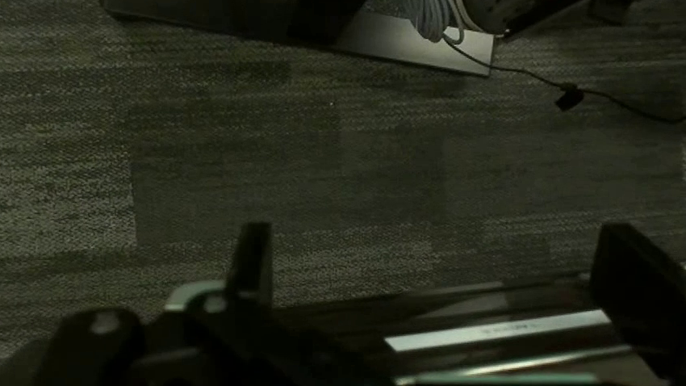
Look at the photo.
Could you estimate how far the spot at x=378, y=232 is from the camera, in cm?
It's about 103.6 cm away.
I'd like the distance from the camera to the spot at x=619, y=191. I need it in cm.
Somewhere near 114.8 cm.
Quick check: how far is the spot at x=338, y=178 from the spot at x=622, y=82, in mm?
The distance is about 585 mm.
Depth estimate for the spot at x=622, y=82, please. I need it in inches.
45.4 in or so.
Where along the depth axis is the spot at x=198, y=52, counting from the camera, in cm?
It's about 96.8 cm away.
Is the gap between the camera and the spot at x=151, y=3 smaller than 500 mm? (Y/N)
N
